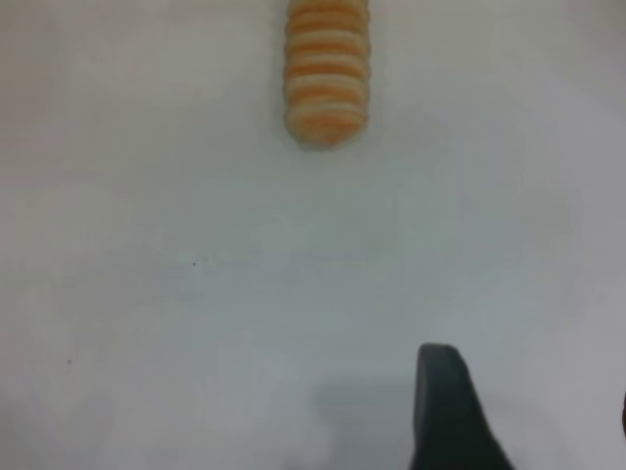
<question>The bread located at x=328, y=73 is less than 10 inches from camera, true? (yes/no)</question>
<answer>no</answer>
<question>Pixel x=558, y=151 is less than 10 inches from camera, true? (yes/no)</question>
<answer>no</answer>
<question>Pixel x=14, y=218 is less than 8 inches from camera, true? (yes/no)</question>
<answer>no</answer>
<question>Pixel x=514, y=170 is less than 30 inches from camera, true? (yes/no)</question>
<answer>yes</answer>
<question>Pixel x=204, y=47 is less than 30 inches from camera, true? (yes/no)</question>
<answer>yes</answer>
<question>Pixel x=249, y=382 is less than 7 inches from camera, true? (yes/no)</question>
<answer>no</answer>
